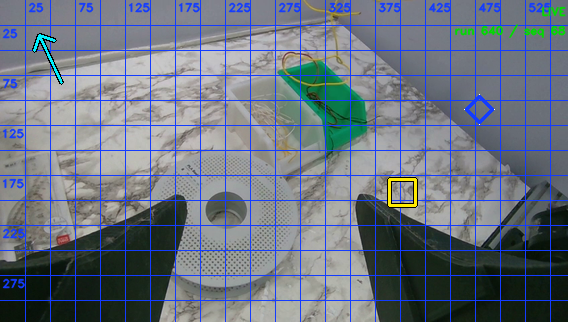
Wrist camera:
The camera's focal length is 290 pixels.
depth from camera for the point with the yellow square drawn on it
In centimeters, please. It's 56.9 cm away.
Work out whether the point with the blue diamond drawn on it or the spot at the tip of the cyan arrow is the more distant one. I think the point with the blue diamond drawn on it.
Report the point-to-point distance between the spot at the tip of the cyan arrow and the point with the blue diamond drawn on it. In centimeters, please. ~96.7 cm
